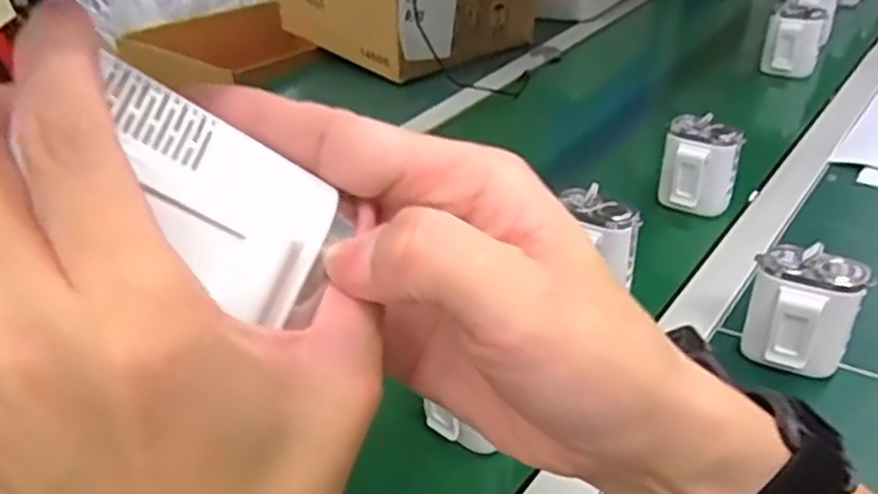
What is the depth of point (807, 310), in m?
0.50
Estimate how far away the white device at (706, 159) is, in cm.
73.5
